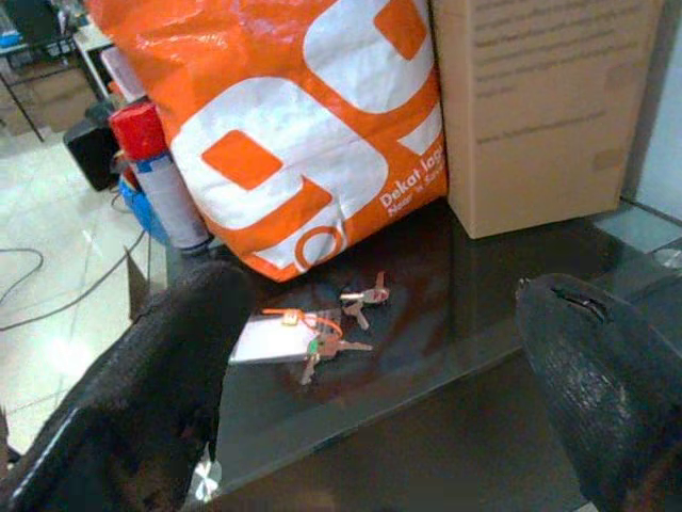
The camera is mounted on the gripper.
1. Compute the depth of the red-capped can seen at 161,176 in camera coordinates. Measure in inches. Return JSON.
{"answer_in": 21.1}
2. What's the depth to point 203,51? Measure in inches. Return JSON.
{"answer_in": 15.0}
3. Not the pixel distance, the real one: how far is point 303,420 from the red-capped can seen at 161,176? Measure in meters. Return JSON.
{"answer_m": 0.351}
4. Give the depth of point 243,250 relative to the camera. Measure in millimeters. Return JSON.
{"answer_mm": 491}
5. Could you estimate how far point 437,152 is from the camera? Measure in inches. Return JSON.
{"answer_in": 19.8}
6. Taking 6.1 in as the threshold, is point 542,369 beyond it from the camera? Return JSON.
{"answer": false}
